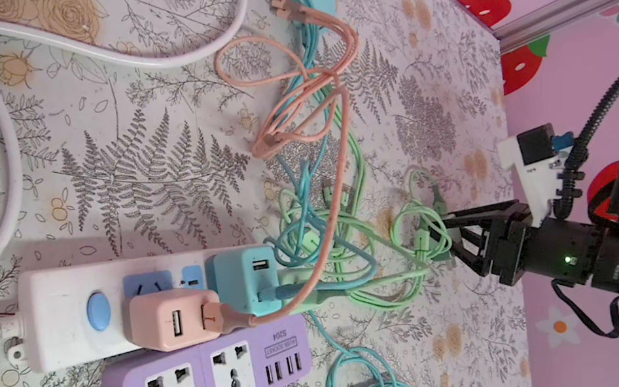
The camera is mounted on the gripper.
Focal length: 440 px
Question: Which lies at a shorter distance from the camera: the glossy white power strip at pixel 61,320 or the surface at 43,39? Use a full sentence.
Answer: Of the surface at 43,39 and the glossy white power strip at pixel 61,320, the one nearer the lens is the glossy white power strip at pixel 61,320.

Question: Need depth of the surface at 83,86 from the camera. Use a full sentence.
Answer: The surface at 83,86 is at a depth of 11 inches.

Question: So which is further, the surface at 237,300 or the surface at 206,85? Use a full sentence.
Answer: Comparing the surface at 237,300 with the surface at 206,85, the object at greater depth is the surface at 206,85.

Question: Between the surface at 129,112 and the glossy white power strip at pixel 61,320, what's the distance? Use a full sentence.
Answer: From the surface at 129,112 to the glossy white power strip at pixel 61,320 it is 6 inches.

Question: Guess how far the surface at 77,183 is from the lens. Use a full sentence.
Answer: The z-distance from the camera to the surface at 77,183 is 10 inches.

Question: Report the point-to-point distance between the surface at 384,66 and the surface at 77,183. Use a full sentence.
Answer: The actual distance between the surface at 384,66 and the surface at 77,183 is close to 16 inches.

